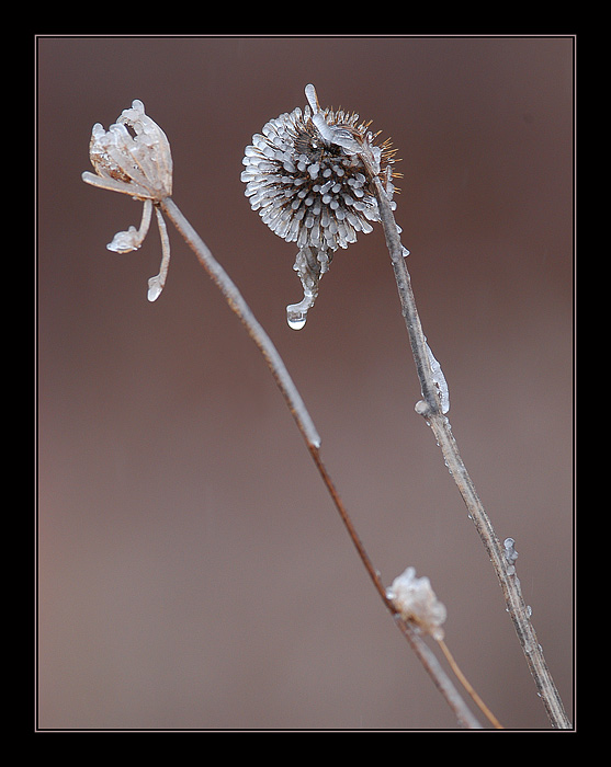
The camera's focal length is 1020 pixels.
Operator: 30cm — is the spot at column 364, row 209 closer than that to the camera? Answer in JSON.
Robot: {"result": true}
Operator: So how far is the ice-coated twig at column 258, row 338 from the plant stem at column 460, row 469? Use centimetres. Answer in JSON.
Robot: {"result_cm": 4.1}
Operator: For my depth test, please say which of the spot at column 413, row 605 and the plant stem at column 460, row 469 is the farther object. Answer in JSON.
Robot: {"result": "plant stem at column 460, row 469"}
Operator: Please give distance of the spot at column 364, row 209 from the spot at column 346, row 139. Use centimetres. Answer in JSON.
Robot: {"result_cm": 1.3}
